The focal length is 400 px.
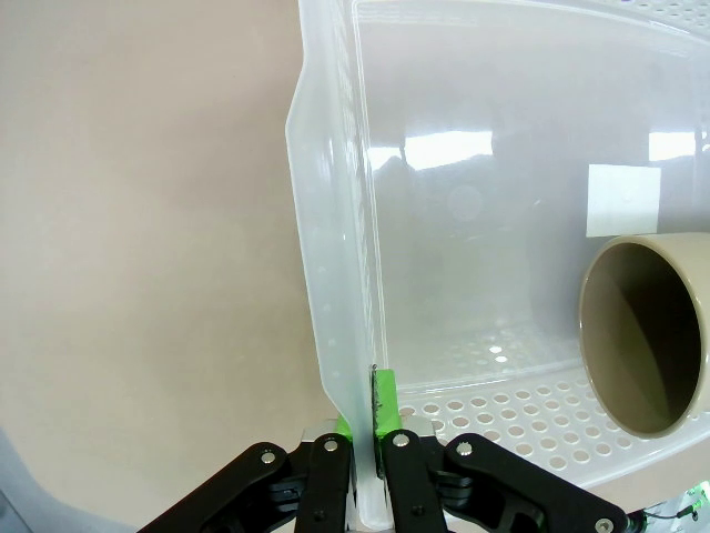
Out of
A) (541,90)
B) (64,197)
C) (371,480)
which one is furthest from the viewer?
(64,197)

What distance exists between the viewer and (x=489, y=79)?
159 mm

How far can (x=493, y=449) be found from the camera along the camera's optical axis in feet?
0.298

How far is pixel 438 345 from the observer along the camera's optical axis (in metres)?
0.193

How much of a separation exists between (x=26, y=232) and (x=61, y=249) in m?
0.040

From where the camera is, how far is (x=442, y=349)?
0.636 ft

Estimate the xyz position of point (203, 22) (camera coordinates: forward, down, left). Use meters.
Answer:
(0.161, -0.122, 0.074)

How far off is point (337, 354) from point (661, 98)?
0.666ft

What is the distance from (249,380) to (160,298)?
0.240ft

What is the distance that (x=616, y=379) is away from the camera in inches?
6.09

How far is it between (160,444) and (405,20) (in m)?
0.320

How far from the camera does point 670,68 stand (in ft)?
0.482

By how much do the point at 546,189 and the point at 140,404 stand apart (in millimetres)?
291

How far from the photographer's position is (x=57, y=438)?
0.951 feet

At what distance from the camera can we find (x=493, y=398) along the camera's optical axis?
0.601 feet

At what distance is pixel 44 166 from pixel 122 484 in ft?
0.942

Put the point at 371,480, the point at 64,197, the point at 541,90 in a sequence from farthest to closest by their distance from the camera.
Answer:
the point at 64,197
the point at 541,90
the point at 371,480

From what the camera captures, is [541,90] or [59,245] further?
[59,245]

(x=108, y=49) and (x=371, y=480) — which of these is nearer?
(x=371, y=480)

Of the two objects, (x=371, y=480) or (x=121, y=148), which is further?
(x=121, y=148)

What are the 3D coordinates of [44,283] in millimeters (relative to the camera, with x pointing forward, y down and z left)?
(227, 8, 221)

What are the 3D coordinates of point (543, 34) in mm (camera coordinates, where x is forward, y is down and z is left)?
(147, -108, -86)

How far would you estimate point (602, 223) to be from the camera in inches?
6.77
